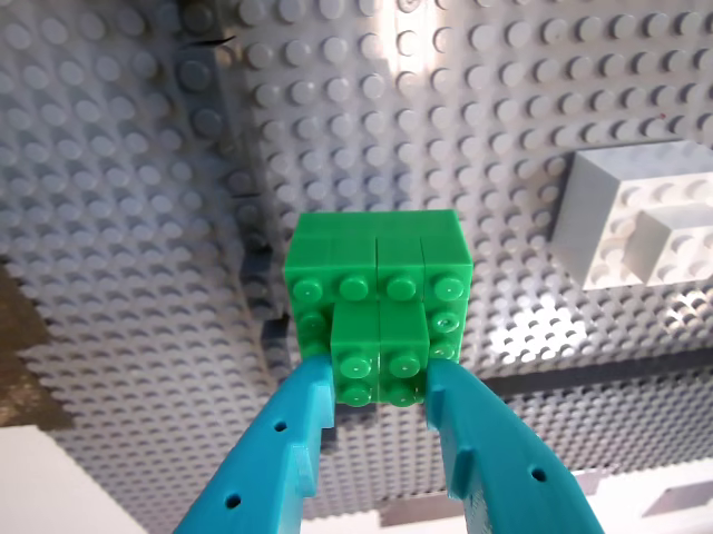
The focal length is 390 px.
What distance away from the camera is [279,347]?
4.09 inches

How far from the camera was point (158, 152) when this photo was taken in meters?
0.091

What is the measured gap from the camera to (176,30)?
7.7 cm

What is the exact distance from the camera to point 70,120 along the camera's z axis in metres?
0.086

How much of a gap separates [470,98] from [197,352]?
11.0 cm

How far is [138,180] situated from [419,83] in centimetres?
6.9

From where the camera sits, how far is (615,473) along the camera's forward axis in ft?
0.737

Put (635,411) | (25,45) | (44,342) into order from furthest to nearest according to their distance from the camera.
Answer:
(635,411) > (44,342) > (25,45)

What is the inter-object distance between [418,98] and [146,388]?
5.16 inches

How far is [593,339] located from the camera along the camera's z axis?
0.144 metres

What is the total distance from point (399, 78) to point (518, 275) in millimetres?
70

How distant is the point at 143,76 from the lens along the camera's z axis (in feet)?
0.263

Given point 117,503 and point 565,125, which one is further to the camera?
point 117,503

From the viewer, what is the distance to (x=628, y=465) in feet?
0.723

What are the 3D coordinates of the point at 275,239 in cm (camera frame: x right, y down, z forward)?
(-2.2, -0.7, 10.1)

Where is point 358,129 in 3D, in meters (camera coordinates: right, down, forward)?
(-0.001, -0.032, 0.090)

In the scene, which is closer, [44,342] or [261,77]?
[261,77]

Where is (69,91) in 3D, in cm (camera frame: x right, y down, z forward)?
(-6.1, -3.7, 8.2)

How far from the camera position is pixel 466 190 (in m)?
0.102

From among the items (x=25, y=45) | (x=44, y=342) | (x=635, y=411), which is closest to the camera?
(x=25, y=45)

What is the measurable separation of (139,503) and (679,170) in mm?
246

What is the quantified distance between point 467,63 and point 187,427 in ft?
0.518

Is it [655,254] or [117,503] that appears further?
[117,503]
